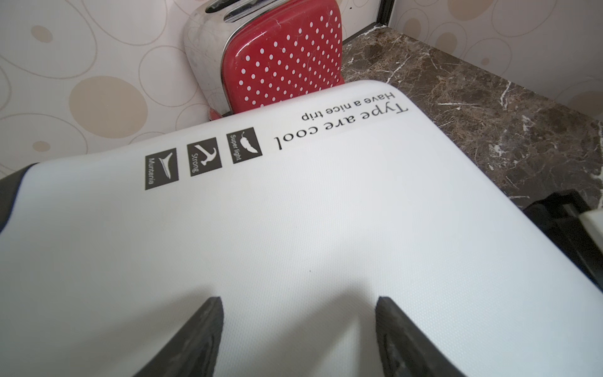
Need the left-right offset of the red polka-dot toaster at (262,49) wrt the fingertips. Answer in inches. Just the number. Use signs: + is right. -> -2.0
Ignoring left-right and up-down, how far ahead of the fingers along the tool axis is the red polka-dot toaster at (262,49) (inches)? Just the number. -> 11.4
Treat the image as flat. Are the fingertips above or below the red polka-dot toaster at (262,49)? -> below
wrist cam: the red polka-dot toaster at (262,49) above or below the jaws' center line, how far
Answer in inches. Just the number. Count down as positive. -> -4.6
